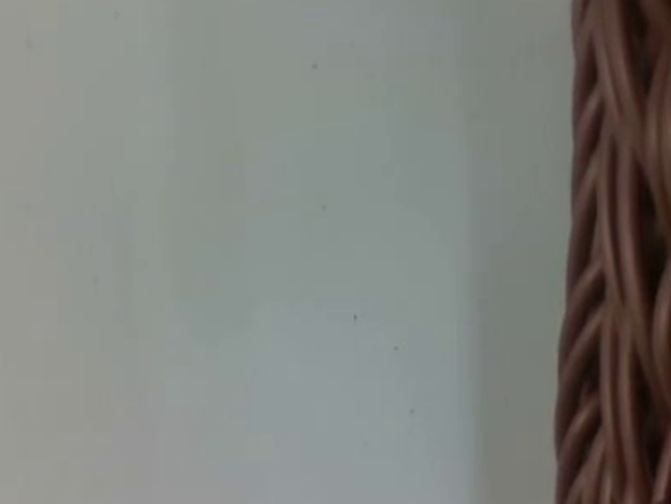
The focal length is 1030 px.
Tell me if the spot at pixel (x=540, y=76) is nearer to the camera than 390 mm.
yes
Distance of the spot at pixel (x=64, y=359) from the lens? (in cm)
In camera coordinates, the spot at pixel (x=64, y=359) has a depth of 24.6 cm.
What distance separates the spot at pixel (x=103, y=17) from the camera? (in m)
Relative to the camera, the spot at pixel (x=103, y=17) sits at a depth of 0.245 m.
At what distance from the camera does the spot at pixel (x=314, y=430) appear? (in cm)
In this image, the depth of the spot at pixel (x=314, y=430) is roughly 27.5 cm.
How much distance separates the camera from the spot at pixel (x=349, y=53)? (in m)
The depth of the spot at pixel (x=349, y=53) is 0.272 m.
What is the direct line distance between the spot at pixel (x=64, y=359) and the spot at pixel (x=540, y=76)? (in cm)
The spot at pixel (x=540, y=76) lies at a distance from the spot at pixel (x=64, y=359) of about 15.2 cm.
